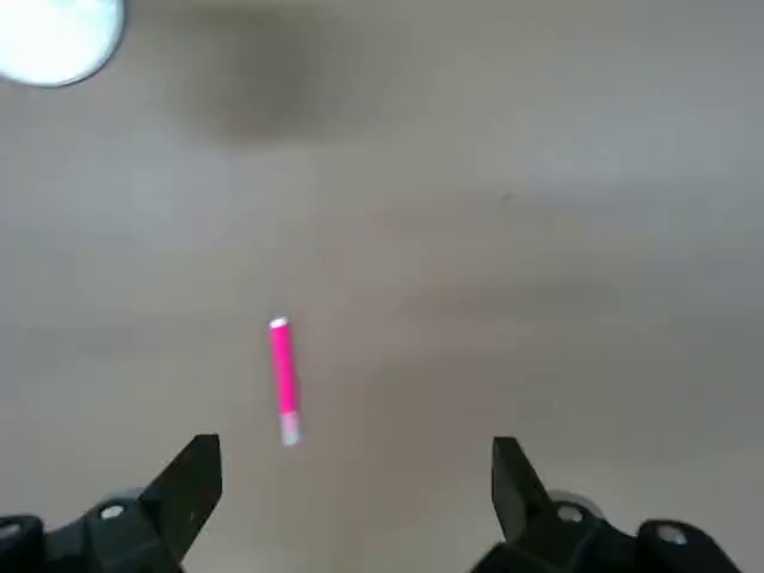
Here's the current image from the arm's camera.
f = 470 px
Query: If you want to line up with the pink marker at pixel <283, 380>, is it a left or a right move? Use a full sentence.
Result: To bring the tool in line with the pink marker at pixel <283, 380>, nudge it left.
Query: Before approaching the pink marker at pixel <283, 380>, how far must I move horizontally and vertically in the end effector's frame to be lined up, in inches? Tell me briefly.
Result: It's 3.8 inches left and 3.0 inches down.
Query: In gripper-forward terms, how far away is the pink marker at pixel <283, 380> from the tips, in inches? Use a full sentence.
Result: The approach depth from the fingertips to the pink marker at pixel <283, 380> is about 11.8 inches.
